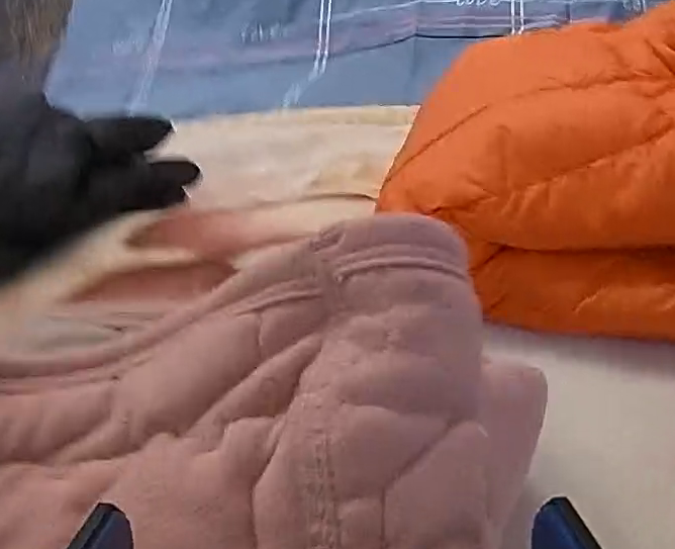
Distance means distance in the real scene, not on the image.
The distance separating pixel x=229, y=142 and pixel x=99, y=544 is roughly 67.7 cm.
Pixel x=16, y=290 has a depth from the camera of 38.1 cm.
The camera is separated from pixel x=340, y=522 by 12.7 cm.
The estimated distance from pixel x=124, y=19 to pixel x=16, y=290 is 88.6 cm.
